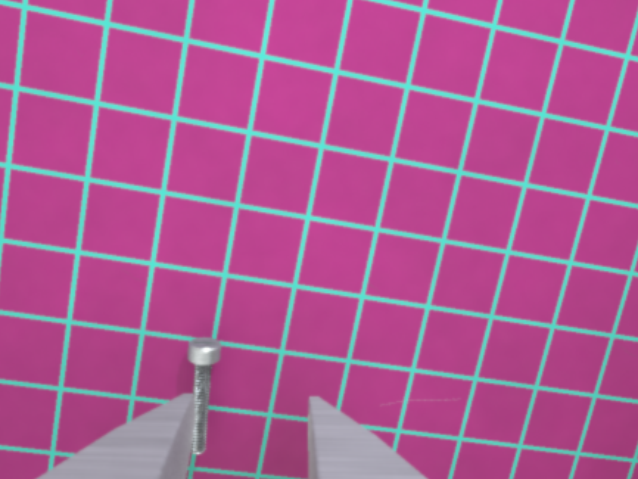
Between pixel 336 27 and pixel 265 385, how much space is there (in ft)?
0.573

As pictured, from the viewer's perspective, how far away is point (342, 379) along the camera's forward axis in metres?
0.255

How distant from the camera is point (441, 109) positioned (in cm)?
23.5

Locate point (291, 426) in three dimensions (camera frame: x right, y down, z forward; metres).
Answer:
(-0.015, 0.095, 0.256)

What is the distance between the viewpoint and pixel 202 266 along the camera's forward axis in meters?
0.233

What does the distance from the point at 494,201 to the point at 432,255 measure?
0.040 metres

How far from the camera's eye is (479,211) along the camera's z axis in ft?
0.813

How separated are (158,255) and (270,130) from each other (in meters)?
0.079

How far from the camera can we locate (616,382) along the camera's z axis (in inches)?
10.97

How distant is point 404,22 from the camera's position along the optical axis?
8.84 inches

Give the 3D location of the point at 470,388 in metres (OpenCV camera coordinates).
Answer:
(0.079, 0.077, 0.267)

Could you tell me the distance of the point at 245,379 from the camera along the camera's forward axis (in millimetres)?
247

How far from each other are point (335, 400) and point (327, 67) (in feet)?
0.538

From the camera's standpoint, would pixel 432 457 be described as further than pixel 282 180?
Yes

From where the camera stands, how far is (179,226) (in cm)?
22.8
